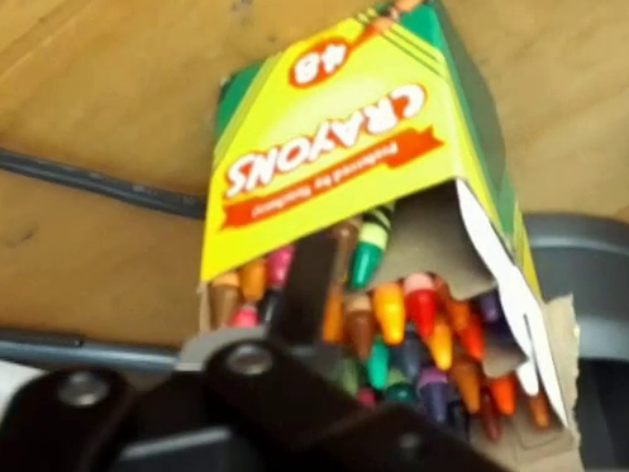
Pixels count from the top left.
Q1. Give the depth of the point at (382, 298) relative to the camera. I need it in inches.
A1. 8.8 in

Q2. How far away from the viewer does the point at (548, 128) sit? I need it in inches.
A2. 12.2 in

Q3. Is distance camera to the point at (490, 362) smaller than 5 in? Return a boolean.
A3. False

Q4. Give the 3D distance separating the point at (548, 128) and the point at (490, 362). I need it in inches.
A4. 4.7 in

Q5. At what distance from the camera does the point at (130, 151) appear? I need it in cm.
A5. 31.6 cm

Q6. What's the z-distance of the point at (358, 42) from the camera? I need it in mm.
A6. 266 mm

